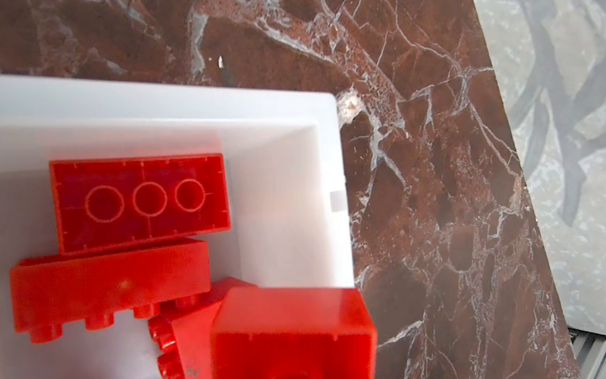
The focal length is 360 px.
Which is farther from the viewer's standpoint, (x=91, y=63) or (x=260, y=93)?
(x=91, y=63)

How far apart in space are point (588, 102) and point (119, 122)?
0.411m

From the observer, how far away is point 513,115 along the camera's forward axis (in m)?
0.401

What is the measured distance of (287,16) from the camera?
0.213 m

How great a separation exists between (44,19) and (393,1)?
21.4 cm

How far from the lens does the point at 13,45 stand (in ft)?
0.460

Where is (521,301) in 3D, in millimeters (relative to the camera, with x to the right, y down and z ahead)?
(203, 98, 337)

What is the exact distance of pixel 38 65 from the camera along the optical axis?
144 millimetres

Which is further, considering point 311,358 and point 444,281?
point 444,281

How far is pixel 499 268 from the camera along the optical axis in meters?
0.320

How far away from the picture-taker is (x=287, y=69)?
0.210m

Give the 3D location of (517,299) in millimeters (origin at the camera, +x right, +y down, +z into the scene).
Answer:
(198, 96, 334)

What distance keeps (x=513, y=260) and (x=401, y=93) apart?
189mm

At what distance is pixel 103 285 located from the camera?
0.397 feet

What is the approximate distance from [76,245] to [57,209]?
0.045ft

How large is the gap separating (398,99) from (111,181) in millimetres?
197

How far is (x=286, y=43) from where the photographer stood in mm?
211

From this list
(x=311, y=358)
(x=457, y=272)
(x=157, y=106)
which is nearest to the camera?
(x=311, y=358)

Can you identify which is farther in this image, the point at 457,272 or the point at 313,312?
the point at 457,272

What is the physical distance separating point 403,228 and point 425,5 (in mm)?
161

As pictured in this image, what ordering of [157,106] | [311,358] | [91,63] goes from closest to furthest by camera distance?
[311,358] < [157,106] < [91,63]

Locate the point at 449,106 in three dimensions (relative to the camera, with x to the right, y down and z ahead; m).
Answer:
(0.117, -0.061, 0.294)

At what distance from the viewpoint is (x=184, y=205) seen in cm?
15.0
